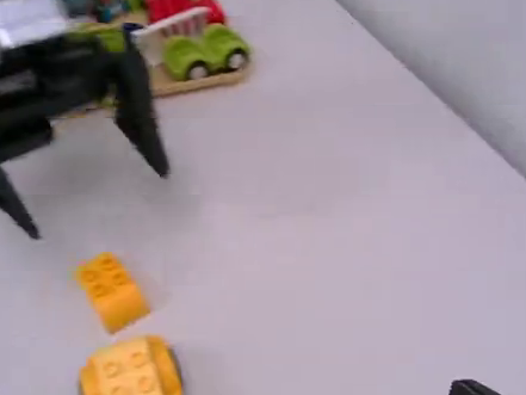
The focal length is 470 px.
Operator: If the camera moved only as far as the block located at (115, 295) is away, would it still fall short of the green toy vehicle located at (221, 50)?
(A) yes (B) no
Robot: A
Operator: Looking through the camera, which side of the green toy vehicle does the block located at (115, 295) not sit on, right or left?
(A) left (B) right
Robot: B
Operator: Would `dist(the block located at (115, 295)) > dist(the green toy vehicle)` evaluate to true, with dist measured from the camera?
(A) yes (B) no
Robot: B
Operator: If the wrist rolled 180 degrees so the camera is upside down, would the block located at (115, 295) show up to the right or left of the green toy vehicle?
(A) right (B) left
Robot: A
